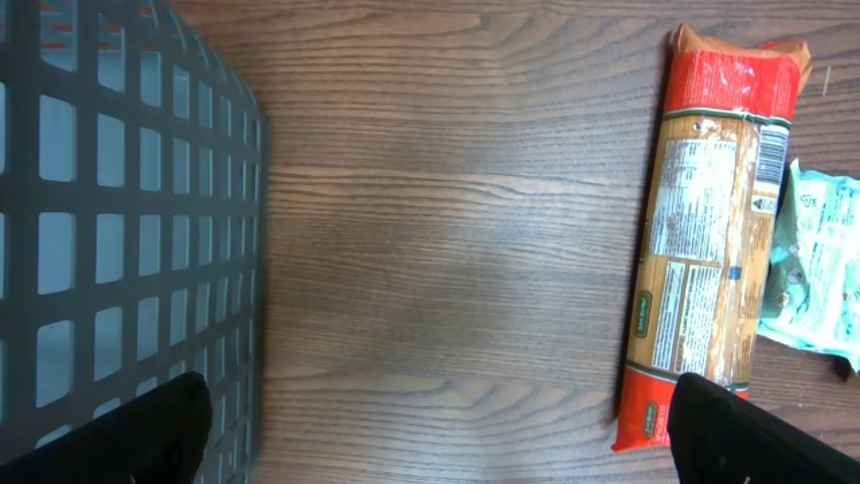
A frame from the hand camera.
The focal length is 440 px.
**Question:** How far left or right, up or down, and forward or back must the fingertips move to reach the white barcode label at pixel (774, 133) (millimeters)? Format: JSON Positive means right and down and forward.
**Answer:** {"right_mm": 229, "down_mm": -11, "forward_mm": 220}

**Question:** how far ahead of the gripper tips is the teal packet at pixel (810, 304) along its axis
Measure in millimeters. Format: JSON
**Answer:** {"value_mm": 174}

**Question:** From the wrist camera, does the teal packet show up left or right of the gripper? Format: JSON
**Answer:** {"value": "right"}

